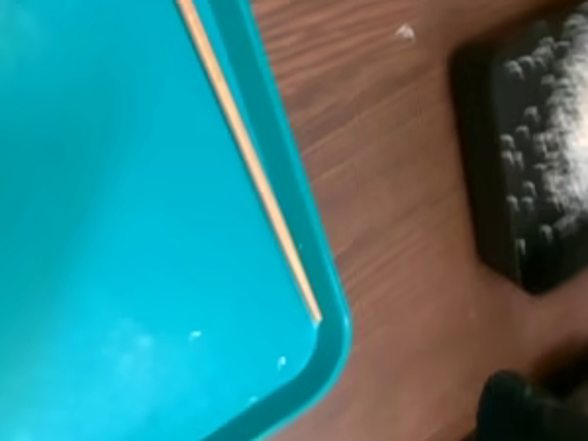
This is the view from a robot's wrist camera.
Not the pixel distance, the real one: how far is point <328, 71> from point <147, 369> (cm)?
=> Approx. 20.4 cm.
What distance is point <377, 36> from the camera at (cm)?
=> Approx. 39.3 cm.
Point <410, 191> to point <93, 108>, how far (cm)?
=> Approx. 22.2 cm.
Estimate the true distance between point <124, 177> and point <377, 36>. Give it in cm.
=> Approx. 18.0 cm.
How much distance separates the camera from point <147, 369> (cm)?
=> Approx. 36.6 cm.
